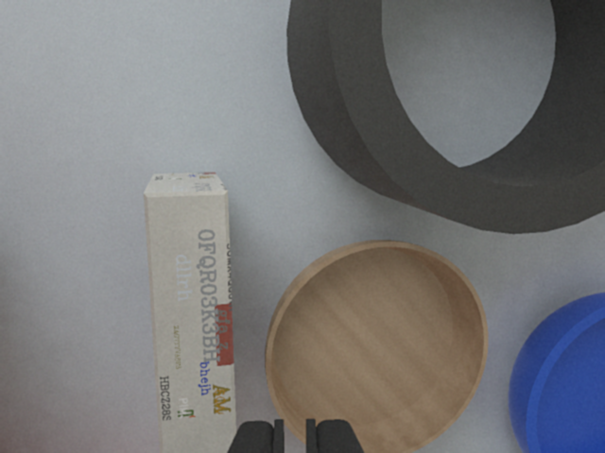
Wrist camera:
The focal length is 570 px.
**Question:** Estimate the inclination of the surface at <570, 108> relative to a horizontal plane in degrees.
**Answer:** 90°

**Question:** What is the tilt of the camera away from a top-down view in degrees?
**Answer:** 16°

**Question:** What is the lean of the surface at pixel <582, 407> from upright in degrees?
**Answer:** 90°

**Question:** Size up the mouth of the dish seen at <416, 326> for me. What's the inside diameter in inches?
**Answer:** 2.6 inches

